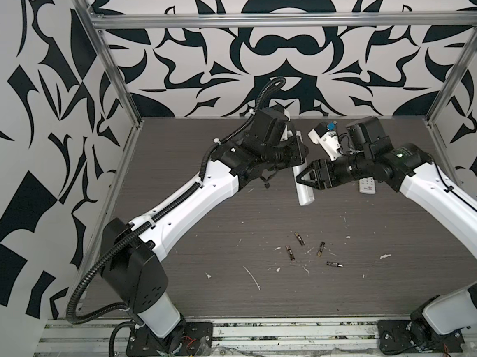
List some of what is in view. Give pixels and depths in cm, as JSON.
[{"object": "aluminium frame crossbar", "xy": [333, 19], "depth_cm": 93.5}]
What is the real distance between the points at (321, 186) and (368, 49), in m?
0.612
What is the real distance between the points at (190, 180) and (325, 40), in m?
0.730
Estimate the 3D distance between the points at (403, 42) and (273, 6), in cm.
44.7
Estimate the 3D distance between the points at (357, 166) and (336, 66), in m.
0.572
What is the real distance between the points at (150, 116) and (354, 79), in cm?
81.9
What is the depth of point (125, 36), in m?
1.017
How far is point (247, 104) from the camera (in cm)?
123.5
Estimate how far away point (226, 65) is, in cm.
110.3
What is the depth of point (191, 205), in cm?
48.7
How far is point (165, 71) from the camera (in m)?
1.106
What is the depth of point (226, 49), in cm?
104.8
